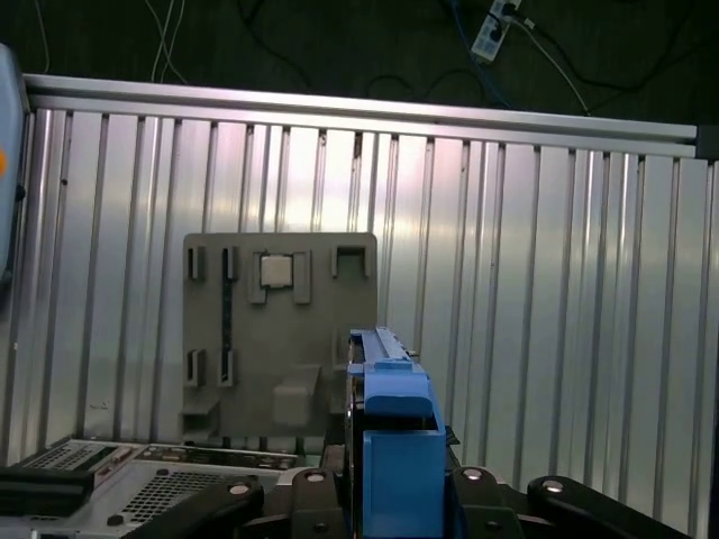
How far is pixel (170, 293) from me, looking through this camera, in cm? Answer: The camera is 48.5 cm from pixel (170, 293).
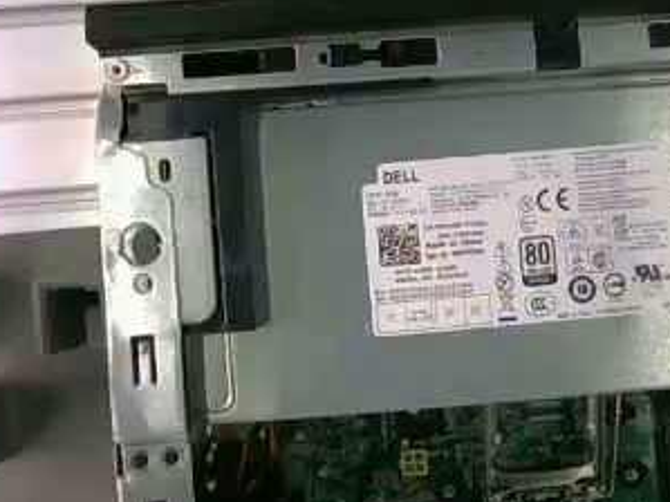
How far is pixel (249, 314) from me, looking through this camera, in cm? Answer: The camera is 21.0 cm from pixel (249, 314).
